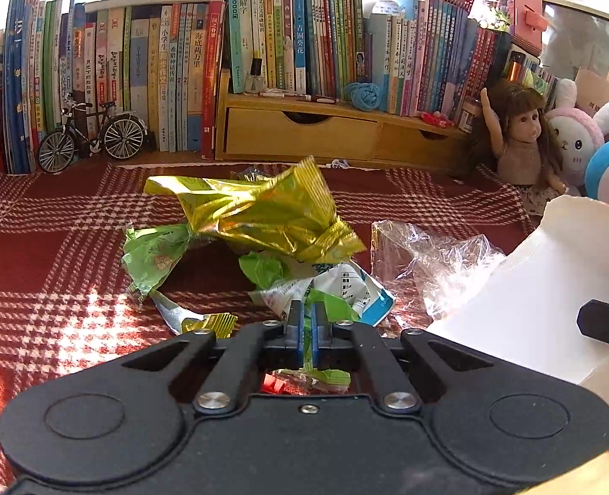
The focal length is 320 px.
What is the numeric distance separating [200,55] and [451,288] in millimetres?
427

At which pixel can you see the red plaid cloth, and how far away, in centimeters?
[56,270], 21.7 centimeters

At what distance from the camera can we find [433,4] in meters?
0.386

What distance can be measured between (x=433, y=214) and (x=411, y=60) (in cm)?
26.0

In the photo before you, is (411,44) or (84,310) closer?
(84,310)

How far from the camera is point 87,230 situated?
0.870 feet

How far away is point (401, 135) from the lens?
498 millimetres

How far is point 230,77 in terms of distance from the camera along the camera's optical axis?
415 millimetres

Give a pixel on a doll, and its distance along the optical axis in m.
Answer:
[519,134], 0.422 m

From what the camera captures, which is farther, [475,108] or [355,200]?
[475,108]

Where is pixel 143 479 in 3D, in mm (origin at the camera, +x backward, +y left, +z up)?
(-38, 27, -39)

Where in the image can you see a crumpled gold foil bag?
[264,210]

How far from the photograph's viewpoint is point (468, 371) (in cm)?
6.7

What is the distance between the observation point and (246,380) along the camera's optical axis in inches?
2.72

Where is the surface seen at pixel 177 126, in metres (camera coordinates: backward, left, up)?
(-0.432, 0.195, 0.183)

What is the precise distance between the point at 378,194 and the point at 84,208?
0.370 meters

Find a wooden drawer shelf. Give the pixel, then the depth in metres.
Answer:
[311,134], 0.457 metres

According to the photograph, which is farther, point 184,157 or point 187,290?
point 184,157

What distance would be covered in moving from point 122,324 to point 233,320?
0.085 m

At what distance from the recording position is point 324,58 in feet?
1.494

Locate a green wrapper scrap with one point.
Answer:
(332, 304)

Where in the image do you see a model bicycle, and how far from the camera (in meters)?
(94, 134), 0.375 meters

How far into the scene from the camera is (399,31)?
394 mm
